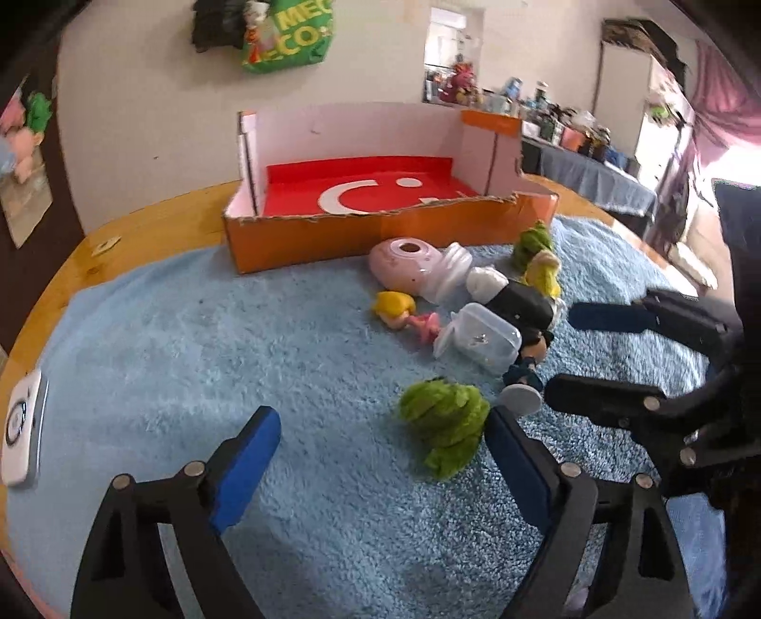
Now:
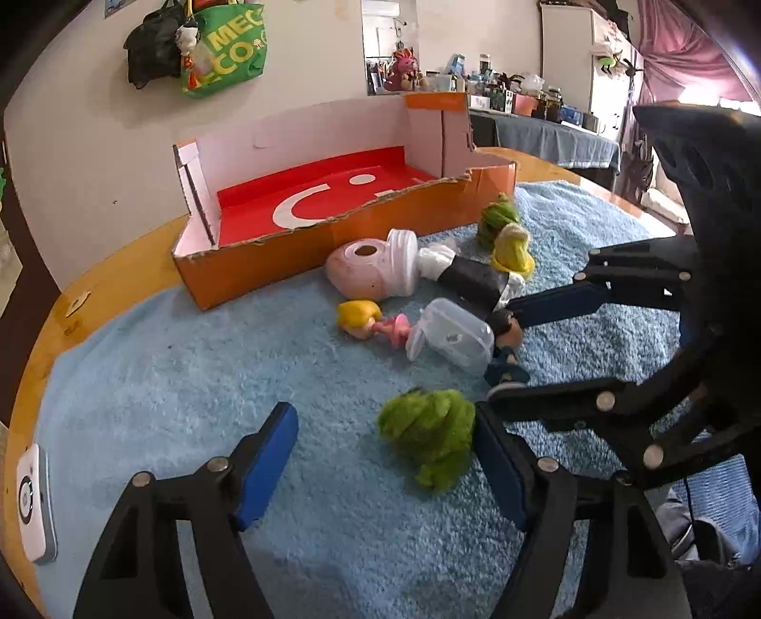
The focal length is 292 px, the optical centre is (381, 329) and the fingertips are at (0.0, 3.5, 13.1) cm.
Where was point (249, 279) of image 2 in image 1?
[293, 253]
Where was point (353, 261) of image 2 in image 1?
[397, 255]
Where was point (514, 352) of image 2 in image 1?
[535, 363]
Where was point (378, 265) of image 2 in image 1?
[420, 262]
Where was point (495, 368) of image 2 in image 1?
[515, 371]
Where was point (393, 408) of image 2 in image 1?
[415, 392]
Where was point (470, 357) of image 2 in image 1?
[497, 355]
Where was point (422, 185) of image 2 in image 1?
[470, 199]
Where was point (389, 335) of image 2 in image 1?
[420, 330]
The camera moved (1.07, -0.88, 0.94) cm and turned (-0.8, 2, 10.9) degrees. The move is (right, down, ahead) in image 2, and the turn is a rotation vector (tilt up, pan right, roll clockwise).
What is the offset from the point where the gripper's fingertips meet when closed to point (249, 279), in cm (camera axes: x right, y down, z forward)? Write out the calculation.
Same point in image 1: (293, 253)
Lens distortion: too large to triangulate
Estimated depth ≈ 17.7 cm
Right of the camera ≈ -8.7 cm
Down from the camera ≈ -3.4 cm
Offset = (right, down, depth) - fingertips = (-8.7, -3.4, 17.7) - (0.0, 3.5, 13.1) = (-8.7, -6.9, 4.6) cm
Would the fingertips close on that exact spot? no
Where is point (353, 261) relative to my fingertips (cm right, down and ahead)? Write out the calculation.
Same point in image 1: (397, 255)
Lens distortion: small
Without the rotation = (397, 255) rotated by (0.8, -2, -10.9) degrees = (372, 250)
Parallax in x = 372 - 353 = 19 px
Pixels from centre = 372 - 381 = -9 px
Depth = (focal length · move right - pixels from centre · move ahead) / parallax = (292 · 1.07 - (-9) · 0.94) / 19 = (312.44 - (-8.46)) / 19 = 320.9 / 19 = 16.9 cm
Right of the camera = (x - centre x) · depth / focal length = (353 - 381) · 16.9 / 292 = -1.6 cm
Down from the camera = (y - centre y) · depth / focal length = (261 - 329) · 16.9 / 292 = -3.9 cm
Offset = (right, down, depth) - fingertips = (-1.6, -3.9, 16.9) - (0.0, 3.5, 13.1) = (-1.6, -7.4, 3.8) cm
Would the fingertips close on that exact spot? no
